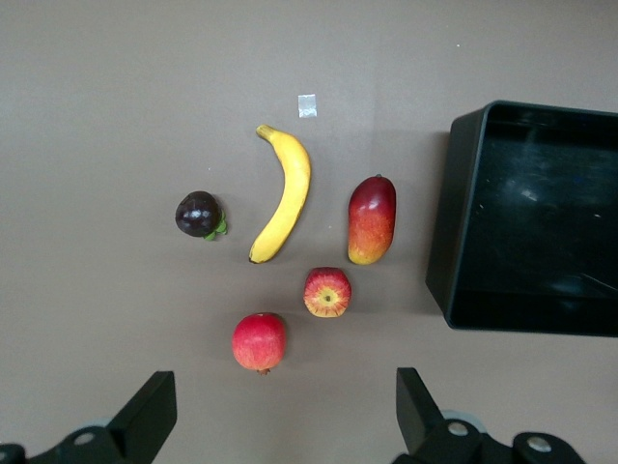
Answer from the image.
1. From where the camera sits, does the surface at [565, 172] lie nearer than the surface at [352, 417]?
yes
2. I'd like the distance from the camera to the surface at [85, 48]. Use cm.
50.3
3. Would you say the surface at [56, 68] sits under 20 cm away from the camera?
no
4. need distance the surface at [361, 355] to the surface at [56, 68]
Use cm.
59.8
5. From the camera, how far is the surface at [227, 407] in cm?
59.9
